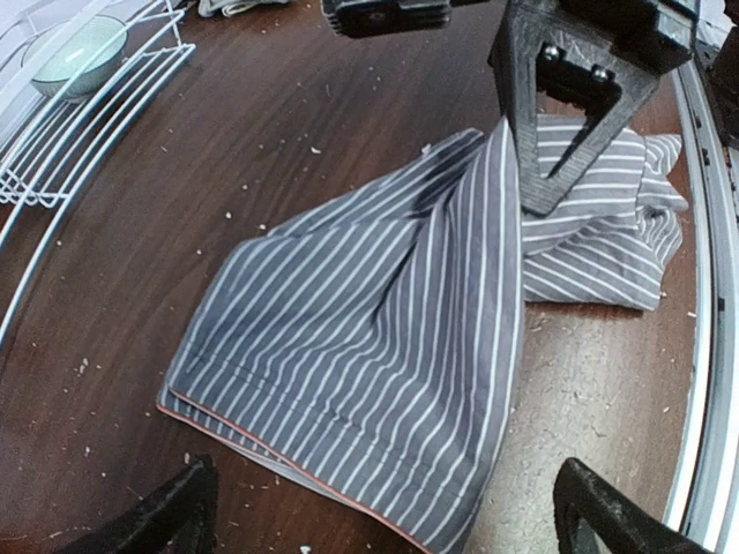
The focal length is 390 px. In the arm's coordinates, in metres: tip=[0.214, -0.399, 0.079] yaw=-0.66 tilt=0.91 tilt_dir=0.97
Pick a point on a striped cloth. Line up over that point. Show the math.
Striped cloth: at (350, 351)
Where the gripper would land: (394, 482)
Offset right in the image ≈ -0.019 m
Offset up in the image ≈ 0.056 m
Image right, in the arm's axes = (cos(yaw), sin(yaw)) = (cos(-0.66), sin(-0.66)) = (0.790, -0.613)
Image up, in the arm's axes = (-sin(yaw), cos(yaw)) = (0.613, 0.790)
Move = offset right · image right + offset up · image up = -0.019 · (0.790, -0.613) + 0.056 · (0.613, 0.790) = (0.019, 0.056) m
Goal = tip + move = (0.214, -0.399) + (0.019, 0.056) = (0.233, -0.343) m
Distance to move = √(0.019² + 0.056²) = 0.059 m
Lined up to begin with (within 0.02 m)? 0.059 ≥ 0.02, so no
